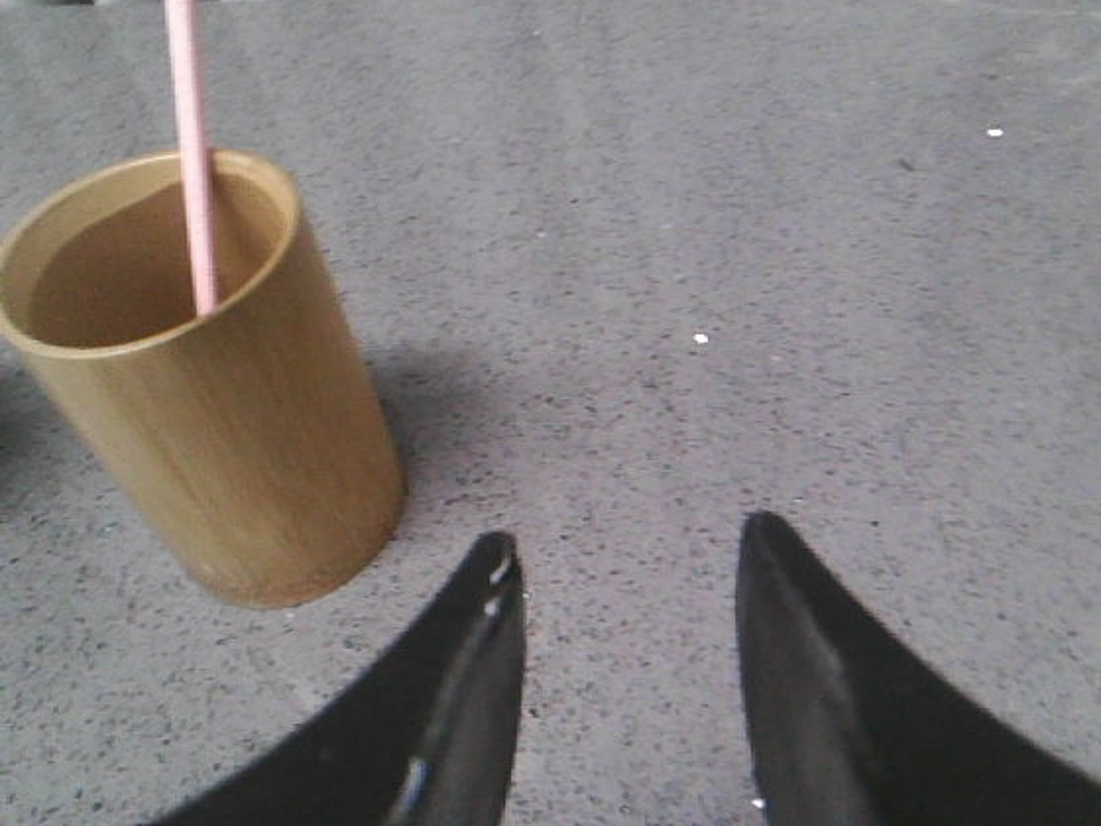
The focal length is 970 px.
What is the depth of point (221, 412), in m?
0.25
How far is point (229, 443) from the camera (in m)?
0.26
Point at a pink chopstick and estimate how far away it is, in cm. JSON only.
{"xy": [189, 77], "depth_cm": 27.3}
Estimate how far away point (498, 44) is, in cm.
56.5
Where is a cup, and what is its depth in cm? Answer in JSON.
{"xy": [232, 417], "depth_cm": 25.2}
